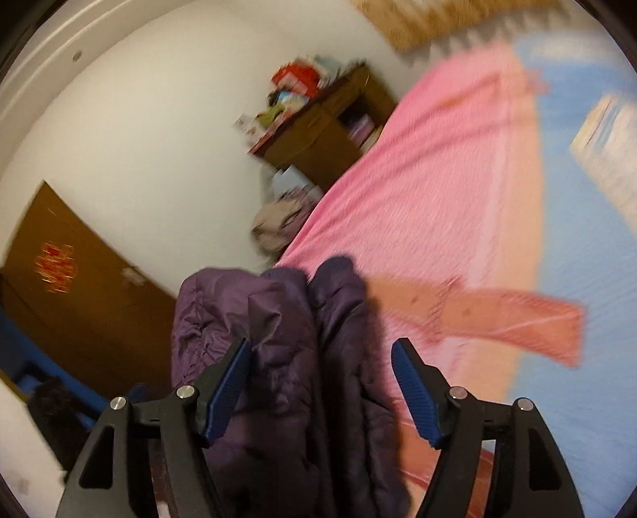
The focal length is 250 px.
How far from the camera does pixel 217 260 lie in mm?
1645

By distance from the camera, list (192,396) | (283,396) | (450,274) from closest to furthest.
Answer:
(192,396) < (283,396) < (450,274)

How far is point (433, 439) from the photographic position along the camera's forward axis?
60mm

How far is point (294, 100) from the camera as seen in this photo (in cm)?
151.2

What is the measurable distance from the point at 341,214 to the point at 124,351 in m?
1.427

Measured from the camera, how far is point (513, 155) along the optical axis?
0.221 metres

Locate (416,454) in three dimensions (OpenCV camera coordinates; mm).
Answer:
(66, 130, 120)

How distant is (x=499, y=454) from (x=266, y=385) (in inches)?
4.82

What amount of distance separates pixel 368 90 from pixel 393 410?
80.61 inches

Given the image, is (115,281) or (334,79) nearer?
(115,281)

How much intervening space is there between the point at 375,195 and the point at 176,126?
1.751 metres

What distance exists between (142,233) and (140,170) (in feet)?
1.461

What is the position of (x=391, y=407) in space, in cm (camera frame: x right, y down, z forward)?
(5.4, 10.9, 15.6)

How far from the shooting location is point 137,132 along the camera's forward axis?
1268 mm

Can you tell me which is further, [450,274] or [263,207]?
[263,207]

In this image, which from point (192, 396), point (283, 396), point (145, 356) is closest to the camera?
point (192, 396)

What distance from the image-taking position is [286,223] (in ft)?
5.145

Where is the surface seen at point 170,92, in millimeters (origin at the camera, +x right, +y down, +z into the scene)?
(-1122, -1297, 1345)

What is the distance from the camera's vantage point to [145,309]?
128.2 centimetres

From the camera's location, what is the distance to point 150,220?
1394mm

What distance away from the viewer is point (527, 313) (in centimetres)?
12.6

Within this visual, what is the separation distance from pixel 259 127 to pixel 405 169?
1.501 meters
